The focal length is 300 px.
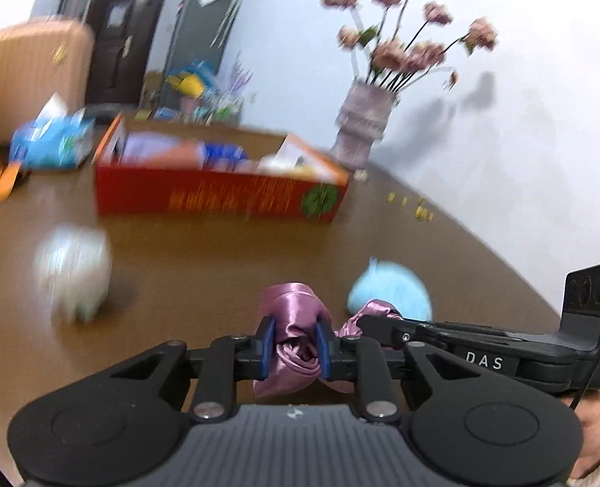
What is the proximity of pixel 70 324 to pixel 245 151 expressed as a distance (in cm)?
44.0

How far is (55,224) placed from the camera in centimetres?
23.8

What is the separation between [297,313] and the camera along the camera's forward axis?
14.5cm

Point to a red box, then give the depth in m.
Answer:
(219,193), 0.323 m

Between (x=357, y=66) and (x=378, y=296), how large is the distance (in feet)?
3.506

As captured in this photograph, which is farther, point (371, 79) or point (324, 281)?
point (371, 79)

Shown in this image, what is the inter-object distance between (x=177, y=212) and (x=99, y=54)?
4629 mm

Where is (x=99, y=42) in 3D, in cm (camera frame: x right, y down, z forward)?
(-285.9, -292.7, 273.6)

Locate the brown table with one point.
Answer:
(202,260)

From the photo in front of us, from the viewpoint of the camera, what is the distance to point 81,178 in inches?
12.90

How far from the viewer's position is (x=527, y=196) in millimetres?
539

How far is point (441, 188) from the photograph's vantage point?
750mm

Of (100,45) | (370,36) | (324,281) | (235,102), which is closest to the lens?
(324,281)

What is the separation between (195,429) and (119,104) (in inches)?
192.87

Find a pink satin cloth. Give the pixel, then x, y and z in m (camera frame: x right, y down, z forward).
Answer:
(293,335), at (-0.003, 0.043, 0.134)

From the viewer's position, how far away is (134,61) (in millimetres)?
3218

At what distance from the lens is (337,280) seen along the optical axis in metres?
0.317

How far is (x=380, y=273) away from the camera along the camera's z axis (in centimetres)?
28.7

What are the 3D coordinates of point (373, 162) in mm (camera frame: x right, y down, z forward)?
(242, -269, 932)

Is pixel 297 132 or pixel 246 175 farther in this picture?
pixel 297 132
